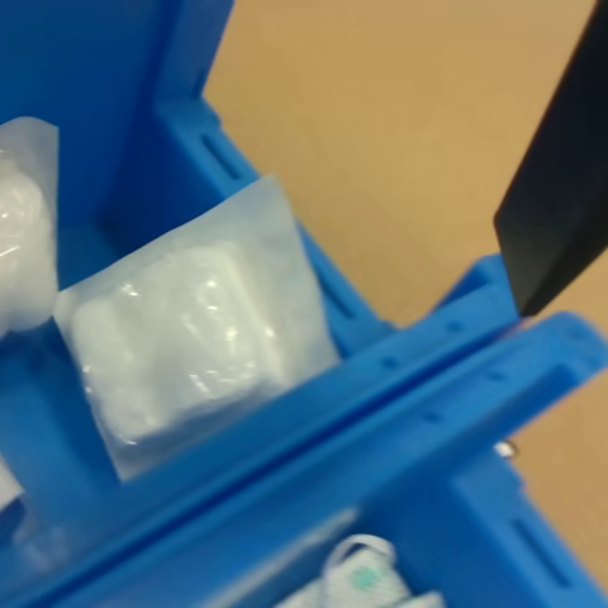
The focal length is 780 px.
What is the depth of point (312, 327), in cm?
22.9
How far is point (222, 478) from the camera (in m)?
0.130
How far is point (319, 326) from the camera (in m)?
0.227
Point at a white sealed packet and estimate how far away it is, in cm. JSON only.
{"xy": [189, 336], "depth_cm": 22.8}
